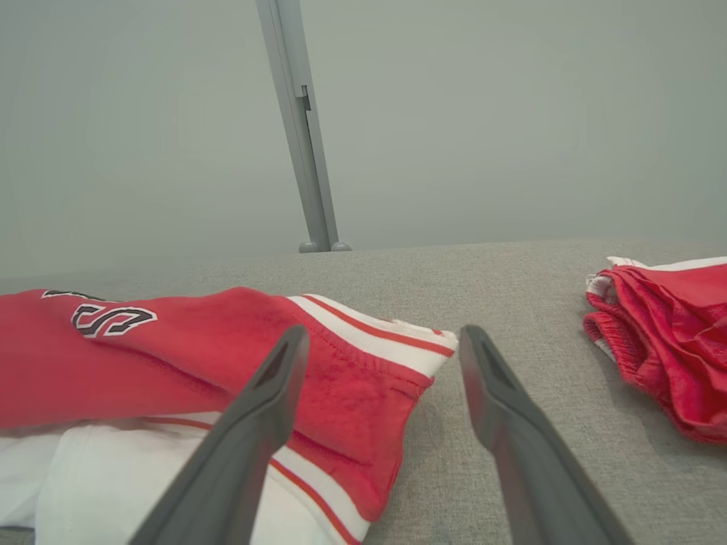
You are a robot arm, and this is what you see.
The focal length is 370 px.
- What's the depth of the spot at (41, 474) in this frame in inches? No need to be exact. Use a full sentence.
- The depth of the spot at (41, 474) is 7 inches.
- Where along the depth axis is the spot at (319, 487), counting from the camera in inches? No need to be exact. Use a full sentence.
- The camera is separated from the spot at (319, 487) by 6 inches.
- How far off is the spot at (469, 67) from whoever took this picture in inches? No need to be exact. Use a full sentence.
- The spot at (469, 67) is at a depth of 22 inches.
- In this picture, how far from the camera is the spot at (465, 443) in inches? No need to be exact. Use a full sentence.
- The distance between the camera and the spot at (465, 443) comes out to 7 inches.
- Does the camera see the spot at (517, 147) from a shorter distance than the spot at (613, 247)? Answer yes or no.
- no
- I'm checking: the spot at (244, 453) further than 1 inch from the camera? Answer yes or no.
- yes
